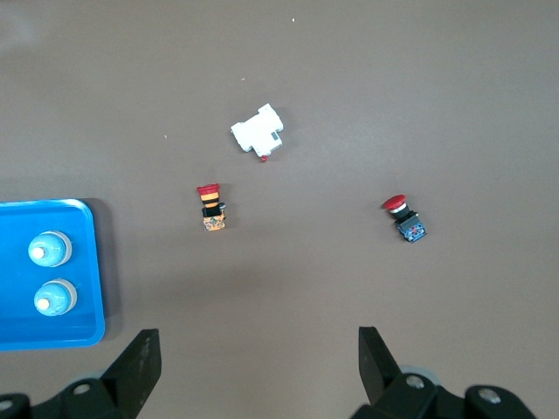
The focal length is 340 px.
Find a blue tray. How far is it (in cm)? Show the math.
Location: (26, 329)
Edge pixels: (47, 200), (52, 347)
Size in pixels = √((52 - 47)² + (347 - 200)²) = 147 px
Actual size ≈ 26.4 cm
Depth = focal length · actual size / size in pixels = 340 · 26.4 / 147 = 61.1 cm
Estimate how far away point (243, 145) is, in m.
0.549
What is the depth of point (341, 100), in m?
0.572
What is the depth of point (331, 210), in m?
0.589
